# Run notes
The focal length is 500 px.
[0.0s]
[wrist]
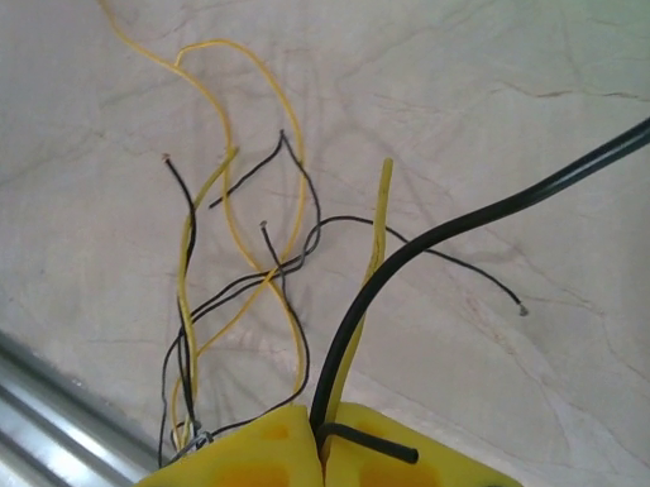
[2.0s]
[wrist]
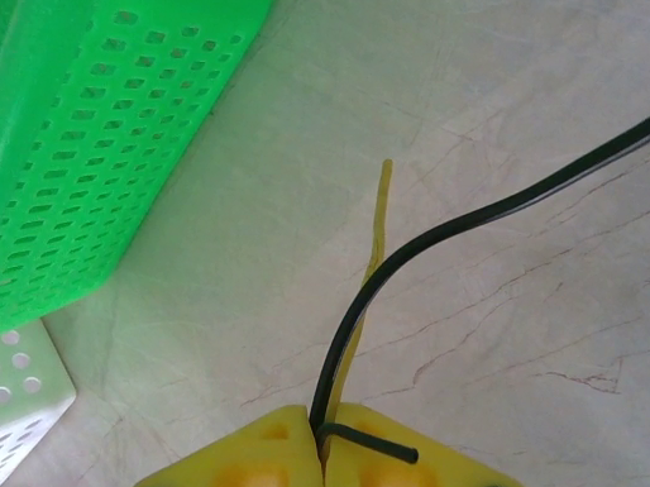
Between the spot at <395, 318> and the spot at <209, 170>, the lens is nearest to the spot at <395, 318>.
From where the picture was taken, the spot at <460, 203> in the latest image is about 15.1 cm away.
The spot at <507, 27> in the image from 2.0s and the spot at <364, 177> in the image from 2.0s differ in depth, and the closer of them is the spot at <507, 27> in the image from 2.0s.
